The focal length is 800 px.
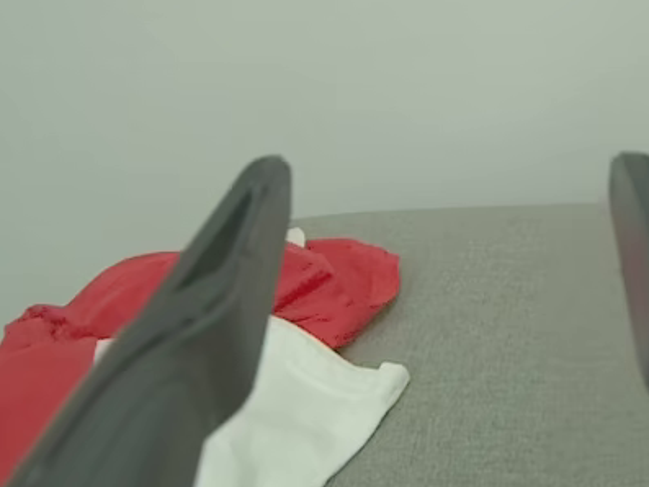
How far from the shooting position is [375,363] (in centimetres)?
39.7

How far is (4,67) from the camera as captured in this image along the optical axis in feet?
2.583

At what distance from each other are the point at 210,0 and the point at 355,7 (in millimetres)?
131

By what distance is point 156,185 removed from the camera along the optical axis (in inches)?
31.30

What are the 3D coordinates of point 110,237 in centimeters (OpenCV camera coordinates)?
(-20.9, -0.8, 83.9)

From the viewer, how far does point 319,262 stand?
43.7 cm

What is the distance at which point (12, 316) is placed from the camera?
92.0 centimetres

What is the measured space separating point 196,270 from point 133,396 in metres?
0.018

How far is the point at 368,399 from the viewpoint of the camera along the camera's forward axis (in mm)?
367

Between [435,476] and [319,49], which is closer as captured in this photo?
[435,476]

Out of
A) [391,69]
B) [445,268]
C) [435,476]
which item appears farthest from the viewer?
[391,69]

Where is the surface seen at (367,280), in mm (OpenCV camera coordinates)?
(25, 20, 441)

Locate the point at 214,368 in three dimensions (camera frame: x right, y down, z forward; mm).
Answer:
(-11, 13, 89)

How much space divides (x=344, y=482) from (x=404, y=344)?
0.091 meters

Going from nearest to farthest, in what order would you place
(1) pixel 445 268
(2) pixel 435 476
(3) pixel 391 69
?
(2) pixel 435 476 → (1) pixel 445 268 → (3) pixel 391 69

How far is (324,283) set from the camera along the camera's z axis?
434mm

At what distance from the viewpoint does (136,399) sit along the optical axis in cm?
7.9

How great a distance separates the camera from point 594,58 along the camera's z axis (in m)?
0.617

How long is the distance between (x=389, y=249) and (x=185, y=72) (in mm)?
325

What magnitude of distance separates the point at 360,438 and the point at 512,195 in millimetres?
391

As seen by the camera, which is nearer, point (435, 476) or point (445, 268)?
point (435, 476)

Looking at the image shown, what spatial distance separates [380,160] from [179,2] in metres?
0.224
